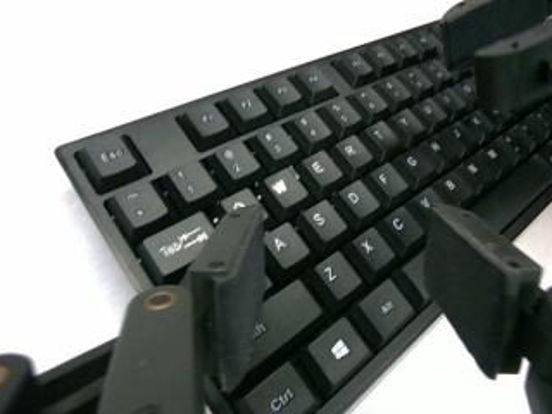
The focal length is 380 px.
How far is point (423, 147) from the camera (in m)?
0.18
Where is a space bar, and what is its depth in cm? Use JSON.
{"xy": [513, 195], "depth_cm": 18.2}
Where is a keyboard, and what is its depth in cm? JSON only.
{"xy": [352, 140], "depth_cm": 16.5}
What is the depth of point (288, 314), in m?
0.12
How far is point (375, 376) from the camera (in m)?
0.12
